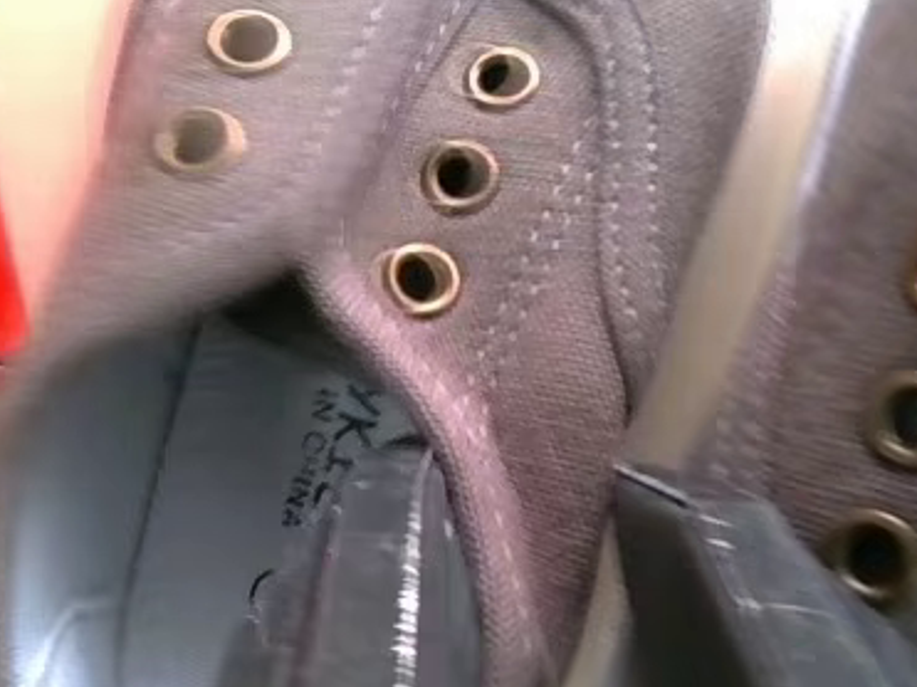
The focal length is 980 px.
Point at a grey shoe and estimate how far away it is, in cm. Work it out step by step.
Pixel: (426, 97)
Edges: (60, 280), (614, 452)
Size in pixels = √((614 - 60)² + (452 - 280)²) = 580 px
True size ≈ 5.8 cm
Depth = focal length × true size / size in pixels = 980 × 5.8 / 580 = 9.8 cm
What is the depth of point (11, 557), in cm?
10.0
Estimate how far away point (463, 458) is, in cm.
9.9
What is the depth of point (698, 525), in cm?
8.5
